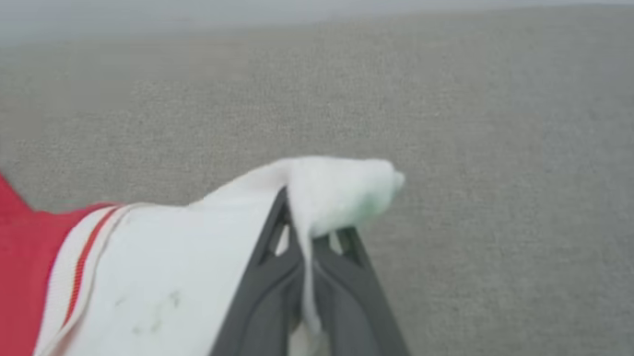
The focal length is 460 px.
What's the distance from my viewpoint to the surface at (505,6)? 545 millimeters
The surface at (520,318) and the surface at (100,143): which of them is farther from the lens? The surface at (100,143)
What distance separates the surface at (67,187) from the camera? 287 millimeters
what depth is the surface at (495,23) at 378 millimeters
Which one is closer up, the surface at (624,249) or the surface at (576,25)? The surface at (624,249)
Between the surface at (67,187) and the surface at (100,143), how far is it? 39 millimeters
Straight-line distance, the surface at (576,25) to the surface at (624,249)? 216 millimeters
